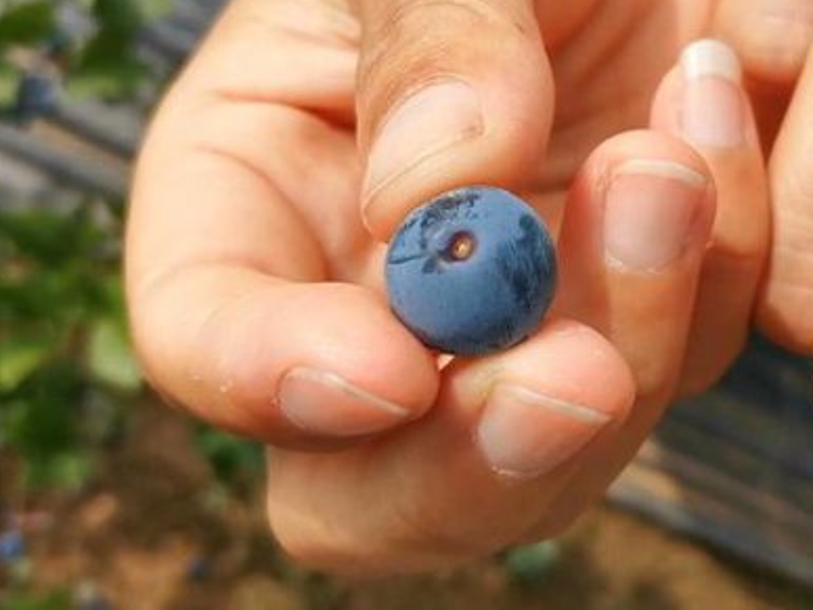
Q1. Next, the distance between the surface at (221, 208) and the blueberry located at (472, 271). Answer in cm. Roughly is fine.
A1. It comes to 6 centimetres.

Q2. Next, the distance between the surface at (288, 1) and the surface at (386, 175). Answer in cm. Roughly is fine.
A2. It comes to 7 centimetres.

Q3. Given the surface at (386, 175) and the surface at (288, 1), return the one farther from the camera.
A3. The surface at (288, 1).

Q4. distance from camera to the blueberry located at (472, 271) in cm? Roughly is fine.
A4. That's 21 centimetres.

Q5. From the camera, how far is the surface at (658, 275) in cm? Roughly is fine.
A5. Its depth is about 24 centimetres.

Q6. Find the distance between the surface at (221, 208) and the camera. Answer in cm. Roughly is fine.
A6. I'd estimate 26 centimetres.

